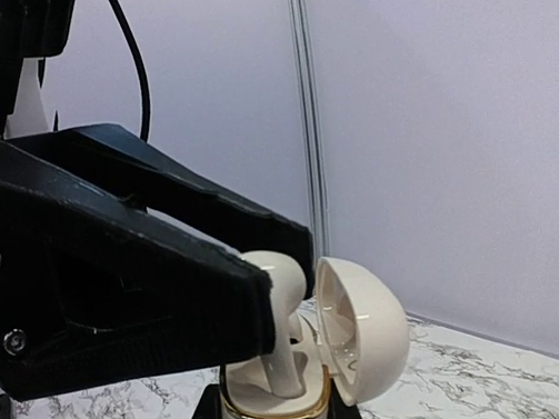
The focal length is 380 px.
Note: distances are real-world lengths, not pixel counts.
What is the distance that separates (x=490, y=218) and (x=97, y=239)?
25.87 inches

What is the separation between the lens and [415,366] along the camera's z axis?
1.745 feet

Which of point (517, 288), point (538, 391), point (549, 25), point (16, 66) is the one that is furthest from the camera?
point (517, 288)

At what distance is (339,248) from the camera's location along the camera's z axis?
920 millimetres

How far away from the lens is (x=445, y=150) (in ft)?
2.119

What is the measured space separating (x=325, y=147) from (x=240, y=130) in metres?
0.214

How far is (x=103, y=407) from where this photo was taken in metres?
0.465

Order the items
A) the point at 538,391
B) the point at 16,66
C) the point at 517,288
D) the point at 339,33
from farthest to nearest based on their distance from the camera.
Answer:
the point at 339,33, the point at 517,288, the point at 538,391, the point at 16,66

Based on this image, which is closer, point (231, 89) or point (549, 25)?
point (549, 25)

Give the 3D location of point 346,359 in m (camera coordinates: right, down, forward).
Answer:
(0.015, 0.033, 0.078)

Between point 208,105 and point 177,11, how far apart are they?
0.220m

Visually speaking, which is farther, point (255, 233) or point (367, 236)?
point (367, 236)

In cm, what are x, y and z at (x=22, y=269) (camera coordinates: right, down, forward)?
(-5.7, 1.4, 7.1)

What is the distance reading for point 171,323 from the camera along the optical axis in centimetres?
6.2

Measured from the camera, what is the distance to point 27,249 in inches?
2.81

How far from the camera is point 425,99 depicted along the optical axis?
2.179 feet

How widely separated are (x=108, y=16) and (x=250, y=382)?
76.5 cm

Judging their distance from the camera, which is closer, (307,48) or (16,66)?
(16,66)

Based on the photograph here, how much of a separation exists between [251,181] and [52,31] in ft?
2.520

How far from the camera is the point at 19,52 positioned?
0.080 m

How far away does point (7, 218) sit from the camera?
0.198 ft

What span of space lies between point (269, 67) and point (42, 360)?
0.882 metres

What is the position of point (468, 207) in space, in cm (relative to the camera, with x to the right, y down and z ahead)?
(33.5, -0.3, 62.2)
